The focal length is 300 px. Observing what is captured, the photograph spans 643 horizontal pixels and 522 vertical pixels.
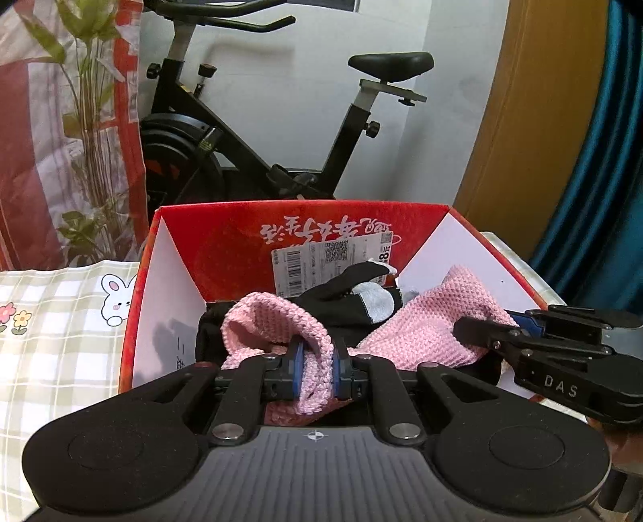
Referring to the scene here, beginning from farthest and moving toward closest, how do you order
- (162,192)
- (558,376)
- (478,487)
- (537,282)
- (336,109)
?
(336,109) → (162,192) → (537,282) → (558,376) → (478,487)

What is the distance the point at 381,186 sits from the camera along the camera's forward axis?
126.3cm

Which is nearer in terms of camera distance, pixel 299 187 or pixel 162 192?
pixel 299 187

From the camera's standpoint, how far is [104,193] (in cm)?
58.7

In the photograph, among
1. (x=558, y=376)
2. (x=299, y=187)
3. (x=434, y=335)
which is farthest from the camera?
(x=299, y=187)

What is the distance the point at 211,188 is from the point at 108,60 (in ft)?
1.818

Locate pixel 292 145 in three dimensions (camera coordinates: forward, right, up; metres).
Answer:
(1.114, -0.097, 0.499)

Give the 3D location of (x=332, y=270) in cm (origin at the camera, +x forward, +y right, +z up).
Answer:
(32.0, 1.6, 0.1)

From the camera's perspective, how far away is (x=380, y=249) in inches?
12.70

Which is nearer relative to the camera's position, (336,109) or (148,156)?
(148,156)

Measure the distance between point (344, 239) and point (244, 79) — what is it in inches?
38.73

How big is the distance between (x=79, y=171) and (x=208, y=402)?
0.672 meters

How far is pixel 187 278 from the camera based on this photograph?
10.50 inches

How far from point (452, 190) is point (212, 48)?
99.3cm

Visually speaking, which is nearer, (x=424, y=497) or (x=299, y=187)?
(x=424, y=497)

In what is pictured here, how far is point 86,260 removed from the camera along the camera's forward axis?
546 mm

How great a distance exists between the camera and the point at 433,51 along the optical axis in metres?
0.797

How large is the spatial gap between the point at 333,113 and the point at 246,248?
0.981 meters

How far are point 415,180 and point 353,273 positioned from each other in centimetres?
90.4

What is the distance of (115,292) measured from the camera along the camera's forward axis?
1.014ft

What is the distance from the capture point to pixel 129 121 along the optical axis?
610 mm

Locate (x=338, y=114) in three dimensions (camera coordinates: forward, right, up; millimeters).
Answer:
(1050, 83, 609)

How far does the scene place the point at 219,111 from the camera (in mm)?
1000
